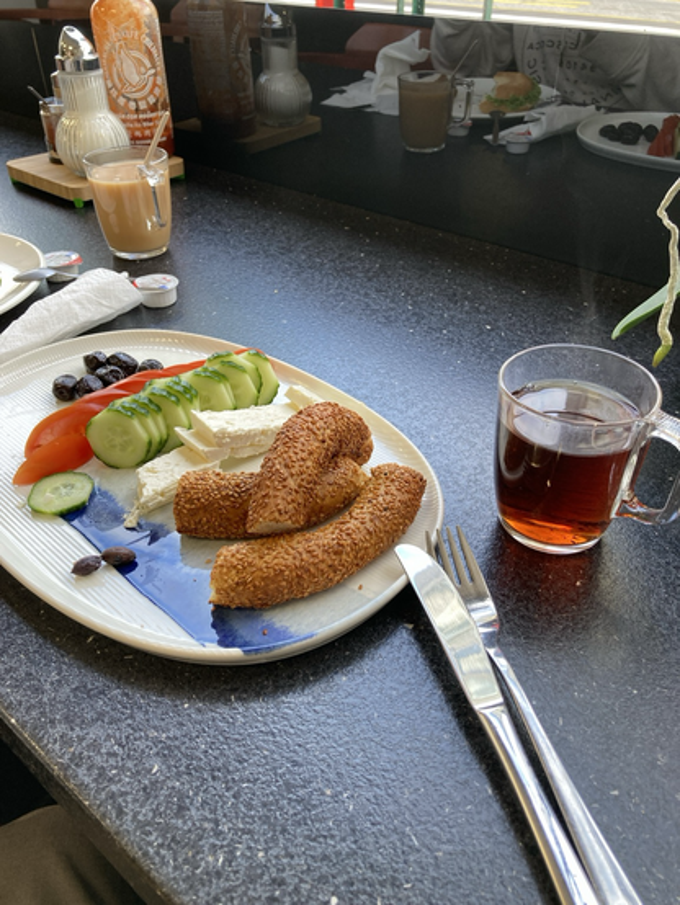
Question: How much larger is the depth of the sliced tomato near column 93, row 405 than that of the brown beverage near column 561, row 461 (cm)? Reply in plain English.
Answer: With the brown beverage near column 561, row 461 set to zero depth, the sliced tomato near column 93, row 405 sits at 10.4 centimetres.

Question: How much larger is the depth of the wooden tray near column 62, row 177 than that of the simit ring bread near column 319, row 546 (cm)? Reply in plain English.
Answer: With the simit ring bread near column 319, row 546 set to zero depth, the wooden tray near column 62, row 177 sits at 44.8 centimetres.

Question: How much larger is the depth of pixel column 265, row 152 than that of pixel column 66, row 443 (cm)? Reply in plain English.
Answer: With pixel column 66, row 443 set to zero depth, pixel column 265, row 152 sits at 39.0 centimetres.

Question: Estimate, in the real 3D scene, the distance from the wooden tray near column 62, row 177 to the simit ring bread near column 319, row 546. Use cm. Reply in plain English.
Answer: A straight line from the wooden tray near column 62, row 177 to the simit ring bread near column 319, row 546 would be 57.8 centimetres long.

